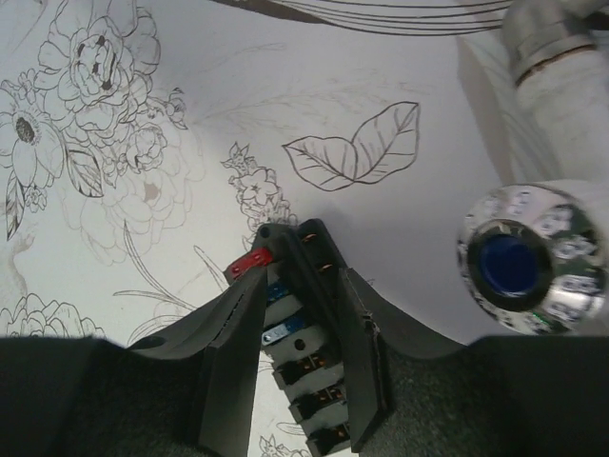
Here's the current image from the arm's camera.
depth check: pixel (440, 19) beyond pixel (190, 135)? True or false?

False

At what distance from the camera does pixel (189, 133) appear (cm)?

20.9

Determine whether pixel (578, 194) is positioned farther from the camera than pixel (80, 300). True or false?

False

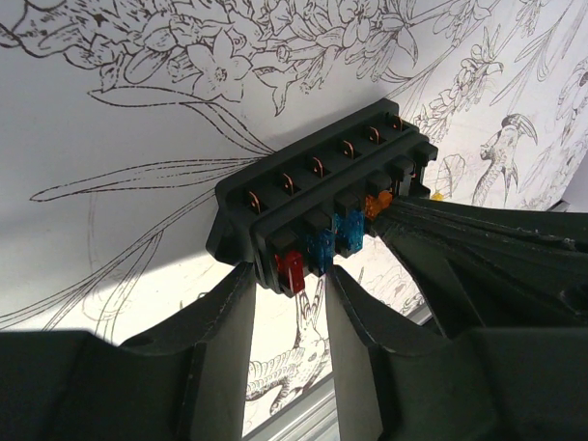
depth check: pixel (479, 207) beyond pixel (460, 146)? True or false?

False

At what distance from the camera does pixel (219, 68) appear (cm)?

11.7

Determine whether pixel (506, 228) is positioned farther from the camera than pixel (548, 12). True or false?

False

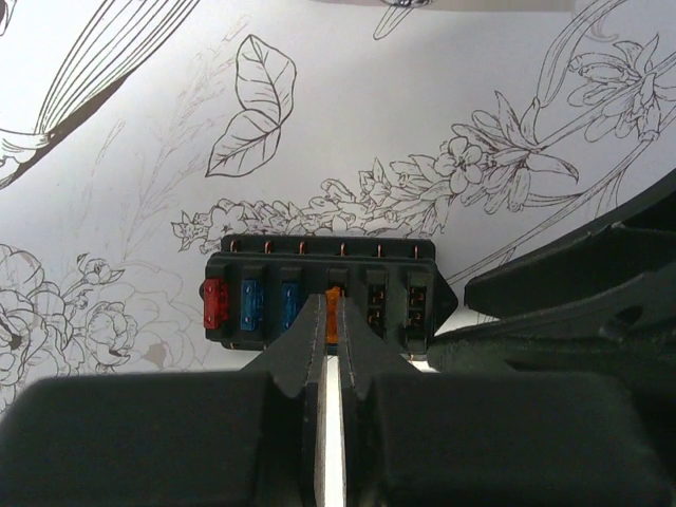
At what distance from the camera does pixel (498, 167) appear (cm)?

17.6

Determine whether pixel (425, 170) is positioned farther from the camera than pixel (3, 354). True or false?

False

